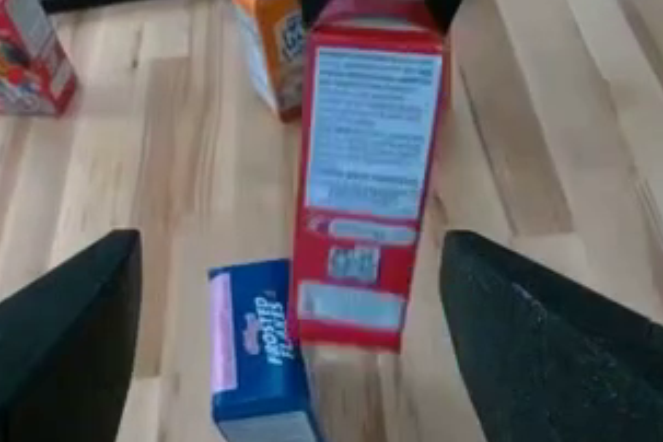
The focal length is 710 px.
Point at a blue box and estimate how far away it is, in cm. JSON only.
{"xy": [265, 366], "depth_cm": 29.7}
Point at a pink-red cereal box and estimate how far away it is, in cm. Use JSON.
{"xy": [368, 182], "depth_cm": 22.5}
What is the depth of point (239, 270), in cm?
33.0
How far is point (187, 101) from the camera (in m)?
0.589
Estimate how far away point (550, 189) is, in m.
0.468
